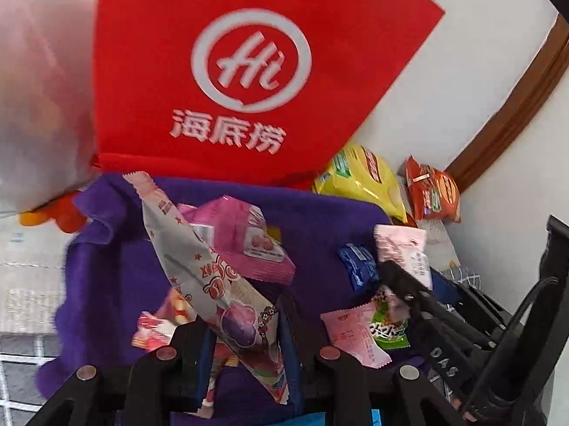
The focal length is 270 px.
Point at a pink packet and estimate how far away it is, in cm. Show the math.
Position in the image: (242, 318)
Edges: (189, 303), (230, 266)
Apparent size = √((230 − 189)² + (303 − 266)²) = 55 px
True size ≈ 2.2 cm
Depth = focal length × true size ÷ apparent size = 270 × 2.2 ÷ 55 = 10.8 cm
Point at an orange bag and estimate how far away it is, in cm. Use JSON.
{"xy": [435, 195], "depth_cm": 40.5}
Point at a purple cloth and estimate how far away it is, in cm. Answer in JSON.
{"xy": [115, 275], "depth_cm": 19.3}
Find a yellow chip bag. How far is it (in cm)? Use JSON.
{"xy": [355, 173], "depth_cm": 32.1}
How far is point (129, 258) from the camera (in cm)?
21.2
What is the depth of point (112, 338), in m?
0.164
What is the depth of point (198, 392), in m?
0.066
